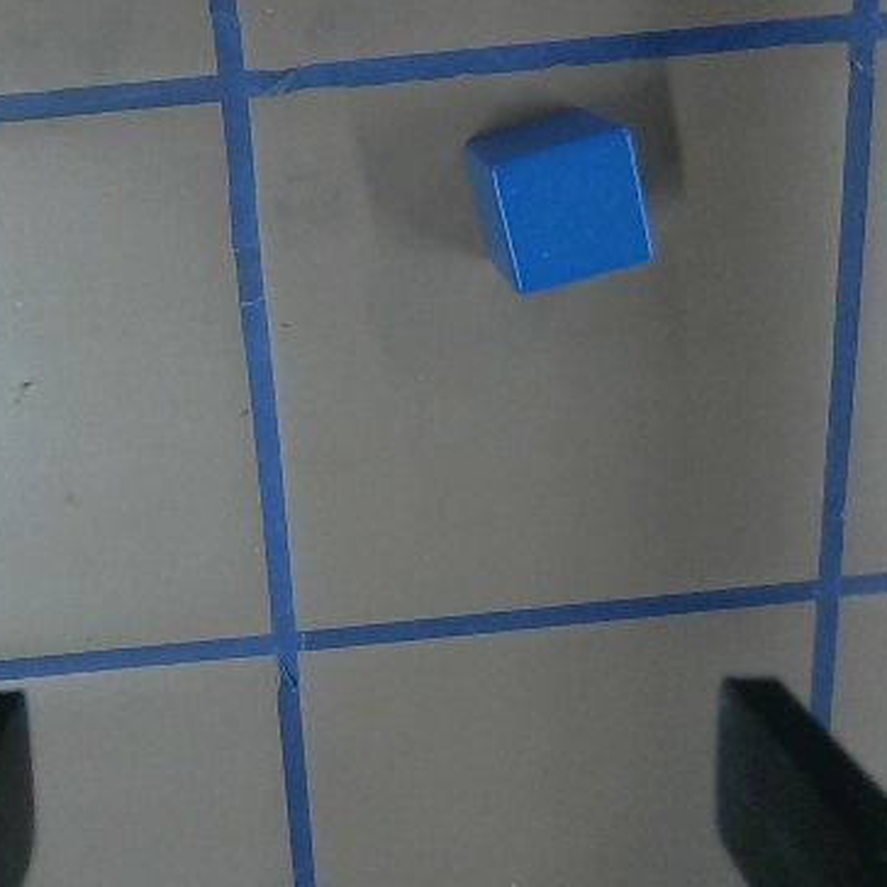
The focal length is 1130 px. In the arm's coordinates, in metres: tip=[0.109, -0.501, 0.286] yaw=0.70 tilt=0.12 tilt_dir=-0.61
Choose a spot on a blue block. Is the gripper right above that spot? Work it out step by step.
Blue block: at (556, 181)
Going straight down, the gripper lands at: (291, 284)
Offset right in the picture ≈ 0.088 m
Offset up in the picture ≈ 0.044 m
Picture right, in the arm's axes = (cos(yaw), sin(yaw)) = (cos(0.70), sin(0.70)) = (0.765, 0.644)
Picture up, in the arm's axes = (-sin(yaw), cos(yaw)) = (-0.644, 0.765)
Move = offset right * picture right + offset up * picture up = 0.088 * (0.765, 0.644) + 0.044 * (-0.644, 0.765) = (0.039, 0.090) m
Target = tip + move = (0.109, -0.501) + (0.039, 0.090) = (0.148, -0.411) m
Length of the move = sqrt(0.039^2 + 0.090^2) = 0.098 m
Lined up (within 0.02 m)? 0.098 >= 0.02, so no
